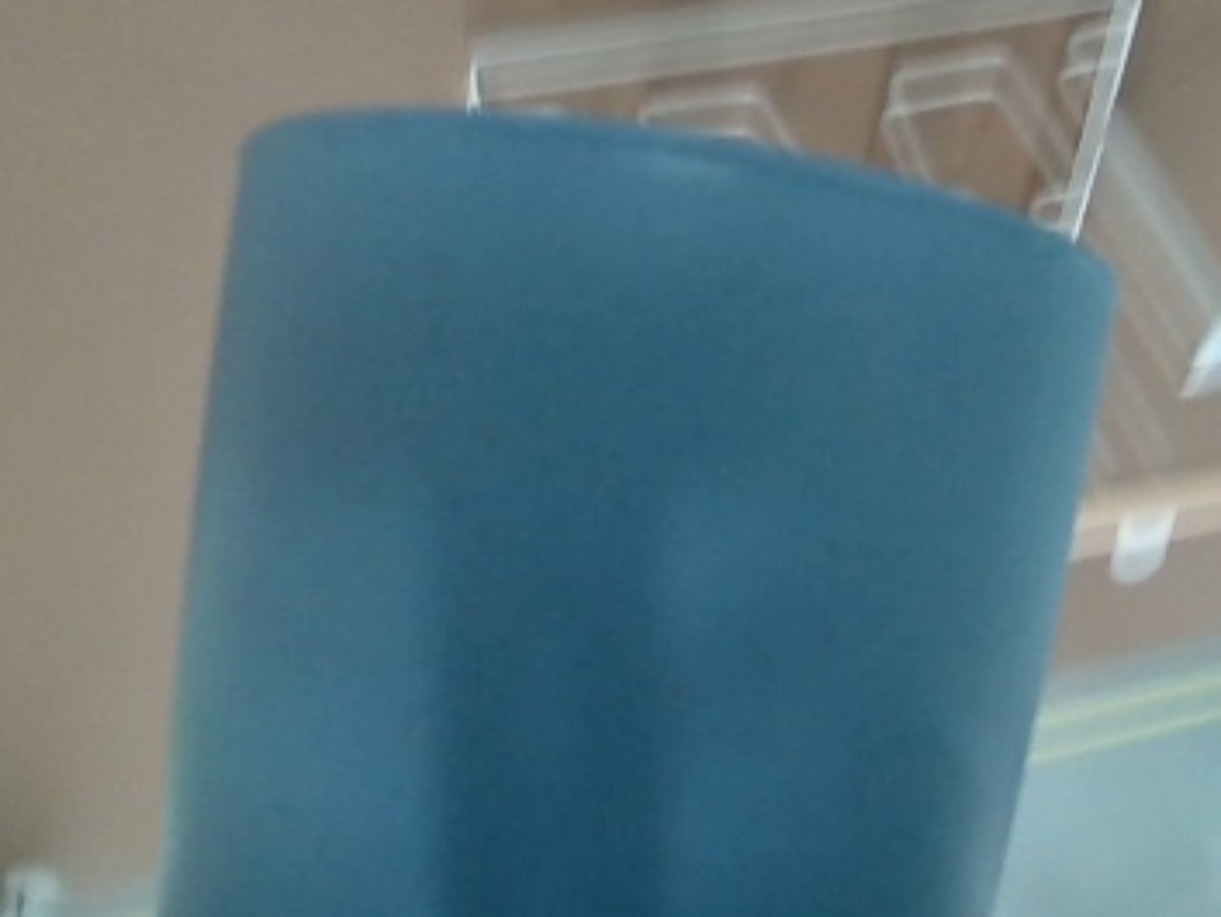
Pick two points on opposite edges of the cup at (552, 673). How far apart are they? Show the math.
Real size ≈ 9.4 cm
Edge pixels: (180, 629), (1029, 731)
Size in pixels = √((1029 - 180)² + (731 - 629)²) = 855 px
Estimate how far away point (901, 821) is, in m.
0.136
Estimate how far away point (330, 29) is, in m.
0.397
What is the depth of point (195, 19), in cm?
38.5
